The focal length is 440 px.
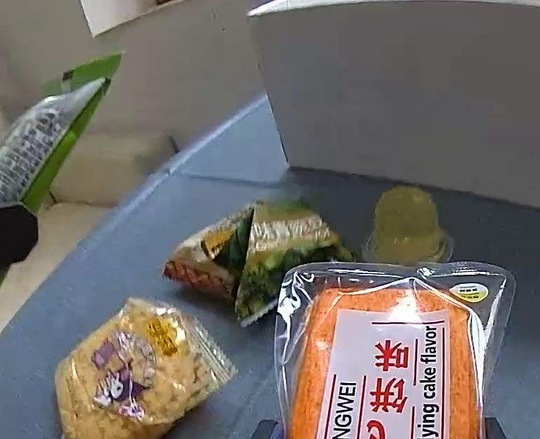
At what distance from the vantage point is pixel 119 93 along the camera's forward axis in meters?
0.912

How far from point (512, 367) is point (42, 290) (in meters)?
0.329

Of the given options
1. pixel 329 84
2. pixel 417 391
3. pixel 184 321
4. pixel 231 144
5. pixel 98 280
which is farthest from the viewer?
pixel 231 144

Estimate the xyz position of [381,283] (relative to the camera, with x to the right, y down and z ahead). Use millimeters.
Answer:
(38, 22, 144)

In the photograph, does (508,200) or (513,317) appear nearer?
(513,317)

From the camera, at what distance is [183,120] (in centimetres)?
83.9

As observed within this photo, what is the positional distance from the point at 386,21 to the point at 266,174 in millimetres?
151

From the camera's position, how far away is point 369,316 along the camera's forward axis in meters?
0.131

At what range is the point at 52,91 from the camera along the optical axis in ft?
0.541

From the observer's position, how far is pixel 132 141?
2.978ft

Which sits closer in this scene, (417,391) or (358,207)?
(417,391)

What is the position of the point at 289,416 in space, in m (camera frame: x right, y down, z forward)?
(0.004, 0.055, 0.115)

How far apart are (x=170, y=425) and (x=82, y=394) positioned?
0.052 metres

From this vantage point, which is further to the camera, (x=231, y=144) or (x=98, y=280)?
(x=231, y=144)

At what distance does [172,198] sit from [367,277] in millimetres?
232

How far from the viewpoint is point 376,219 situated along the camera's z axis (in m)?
0.215

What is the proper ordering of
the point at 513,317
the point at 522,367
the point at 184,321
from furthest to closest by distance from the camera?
the point at 184,321 → the point at 513,317 → the point at 522,367

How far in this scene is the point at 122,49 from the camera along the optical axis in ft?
2.675

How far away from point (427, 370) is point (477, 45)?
0.534 feet

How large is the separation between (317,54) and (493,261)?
0.158 meters

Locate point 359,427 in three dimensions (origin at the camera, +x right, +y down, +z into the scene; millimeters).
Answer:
(22, 54, 103)

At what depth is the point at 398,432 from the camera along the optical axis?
0.322 feet

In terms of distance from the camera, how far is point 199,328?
20.0 cm
